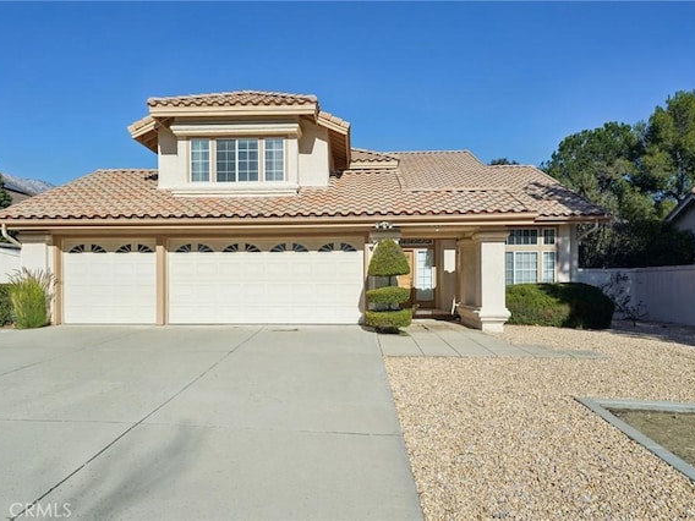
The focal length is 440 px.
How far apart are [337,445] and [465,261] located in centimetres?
985

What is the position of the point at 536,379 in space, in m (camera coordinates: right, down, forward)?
(2.85, 1.80, 6.66)

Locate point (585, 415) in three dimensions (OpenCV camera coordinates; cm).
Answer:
(275, 179, 512)

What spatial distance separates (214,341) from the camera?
940 centimetres

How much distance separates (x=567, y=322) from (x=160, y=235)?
1140 centimetres

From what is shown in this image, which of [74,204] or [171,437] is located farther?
[74,204]

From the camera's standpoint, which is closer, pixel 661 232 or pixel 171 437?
pixel 171 437

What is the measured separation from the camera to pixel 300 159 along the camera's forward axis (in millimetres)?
13233

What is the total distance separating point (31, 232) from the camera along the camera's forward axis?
454 inches

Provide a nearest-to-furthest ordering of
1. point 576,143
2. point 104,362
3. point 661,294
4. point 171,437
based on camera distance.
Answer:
point 171,437 → point 104,362 → point 661,294 → point 576,143

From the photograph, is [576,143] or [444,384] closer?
[444,384]

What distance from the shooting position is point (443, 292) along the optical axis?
1551 centimetres

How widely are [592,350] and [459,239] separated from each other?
5582 mm

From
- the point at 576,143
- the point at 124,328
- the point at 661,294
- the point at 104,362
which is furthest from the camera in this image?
the point at 576,143

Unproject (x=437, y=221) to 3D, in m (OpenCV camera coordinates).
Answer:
(2.27, -0.98, 11.11)

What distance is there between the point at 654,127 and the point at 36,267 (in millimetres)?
28130

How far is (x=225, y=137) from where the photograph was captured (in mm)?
12701

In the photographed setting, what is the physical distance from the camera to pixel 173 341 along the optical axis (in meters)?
9.38

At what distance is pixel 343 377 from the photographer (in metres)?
6.65

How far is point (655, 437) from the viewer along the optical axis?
15.2 ft

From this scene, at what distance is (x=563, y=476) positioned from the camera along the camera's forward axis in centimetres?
365

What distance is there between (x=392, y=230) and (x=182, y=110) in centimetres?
688

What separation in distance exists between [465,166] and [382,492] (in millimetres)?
17025
